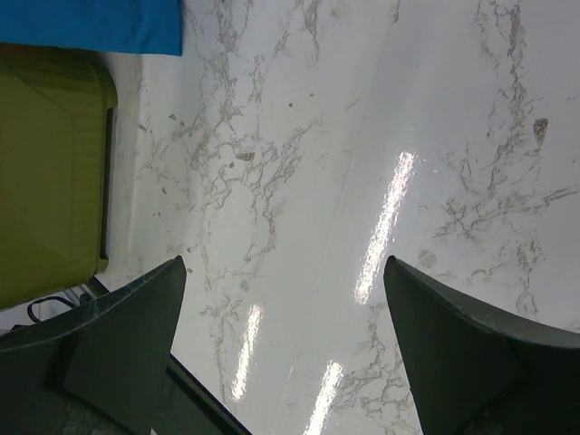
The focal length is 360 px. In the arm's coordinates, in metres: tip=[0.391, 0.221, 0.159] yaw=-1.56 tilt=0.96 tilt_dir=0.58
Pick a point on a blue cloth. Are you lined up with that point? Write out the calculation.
Blue cloth: pixel (128, 26)
Going straight down, the gripper lands at: (402, 229)
Error right in the picture ≈ -0.266 m
Error up in the picture ≈ 0.193 m
Picture right, in the arm's axes = (cos(yaw), sin(yaw)) = (cos(-1.56), sin(-1.56)) = (0.011, -1.000)
Picture up, in the arm's axes = (-sin(yaw), cos(yaw)) = (1.000, 0.011)
Move = error right · picture right + error up · picture up = -0.266 · (0.011, -1.000) + 0.193 · (1.000, 0.011) = (0.190, 0.268) m
Target = tip + move = (0.391, 0.221) + (0.190, 0.268) = (0.581, 0.489) m
Distance to move = √(0.190² + 0.268²) = 0.329 m
Lined up (within 0.02 m)? 0.329 ≥ 0.02, so no
